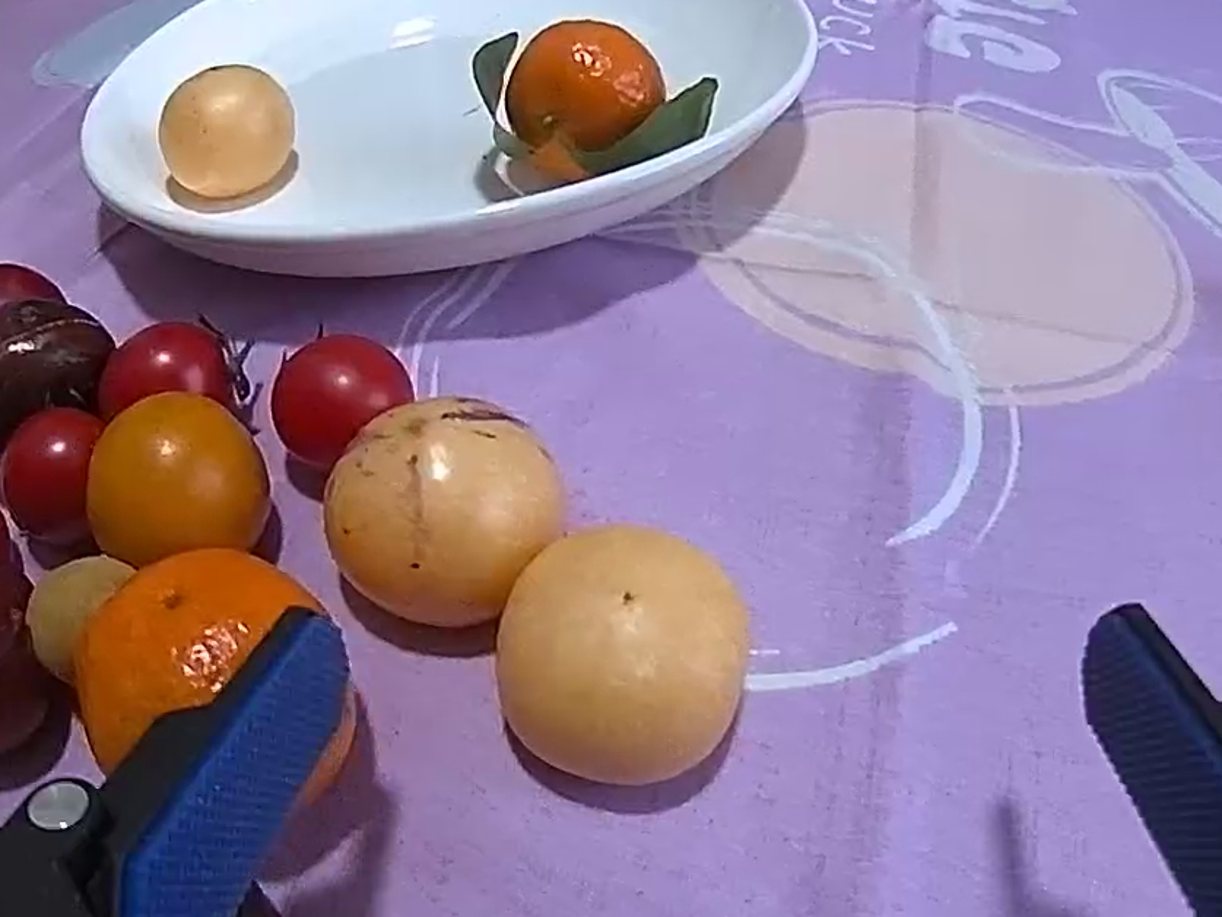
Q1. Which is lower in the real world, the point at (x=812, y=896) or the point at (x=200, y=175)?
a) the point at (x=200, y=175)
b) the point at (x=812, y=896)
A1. b

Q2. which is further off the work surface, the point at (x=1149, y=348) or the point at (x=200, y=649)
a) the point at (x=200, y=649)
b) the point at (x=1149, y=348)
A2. a

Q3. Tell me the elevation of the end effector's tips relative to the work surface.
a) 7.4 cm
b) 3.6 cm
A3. b

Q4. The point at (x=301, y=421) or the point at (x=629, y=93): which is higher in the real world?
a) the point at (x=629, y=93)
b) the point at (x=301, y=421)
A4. a

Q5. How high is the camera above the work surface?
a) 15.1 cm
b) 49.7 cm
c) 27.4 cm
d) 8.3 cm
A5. a

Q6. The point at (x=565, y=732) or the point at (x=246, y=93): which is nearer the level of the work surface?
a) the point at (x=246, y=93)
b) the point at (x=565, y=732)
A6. b

